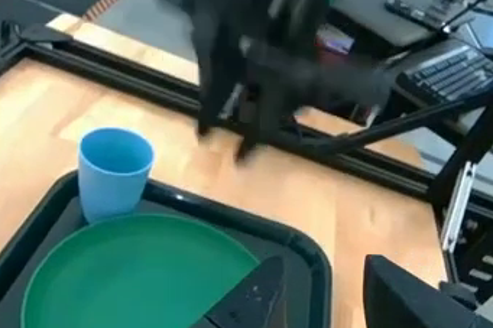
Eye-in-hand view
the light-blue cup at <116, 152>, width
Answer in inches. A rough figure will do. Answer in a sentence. The light-blue cup at <116, 152> is roughly 3 inches across.
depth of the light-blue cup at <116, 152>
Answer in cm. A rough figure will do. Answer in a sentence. The camera is separated from the light-blue cup at <116, 152> by 53 centimeters.
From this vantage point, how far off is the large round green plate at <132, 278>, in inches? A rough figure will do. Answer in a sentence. The large round green plate at <132, 278> is at a depth of 20 inches.
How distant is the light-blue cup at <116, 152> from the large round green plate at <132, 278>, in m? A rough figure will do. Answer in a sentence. The direct distance between the large round green plate at <132, 278> and the light-blue cup at <116, 152> works out to 0.14 meters.
